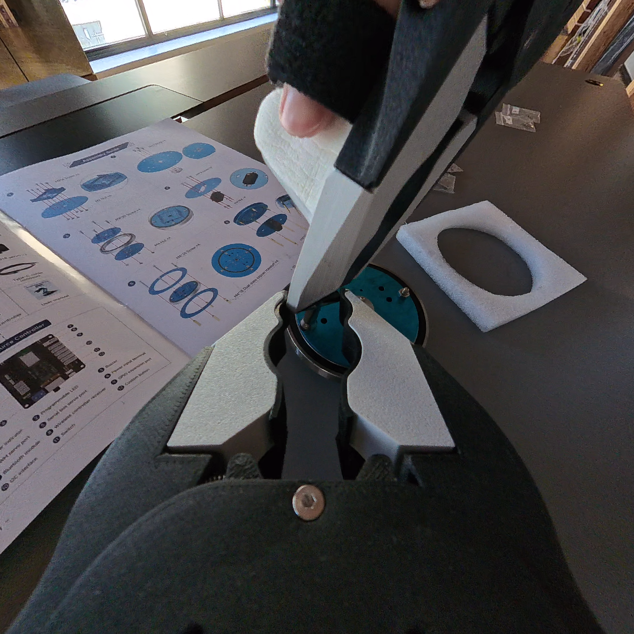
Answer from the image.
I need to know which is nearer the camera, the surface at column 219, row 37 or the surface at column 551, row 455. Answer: surface at column 551, row 455
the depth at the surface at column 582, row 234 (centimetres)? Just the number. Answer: 28.3
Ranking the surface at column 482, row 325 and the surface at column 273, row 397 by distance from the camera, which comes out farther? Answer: surface at column 482, row 325
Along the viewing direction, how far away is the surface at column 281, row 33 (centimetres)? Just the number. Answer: 6.8
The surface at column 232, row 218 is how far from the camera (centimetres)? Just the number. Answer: 25.0
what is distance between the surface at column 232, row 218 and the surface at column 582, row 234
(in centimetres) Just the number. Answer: 36.3
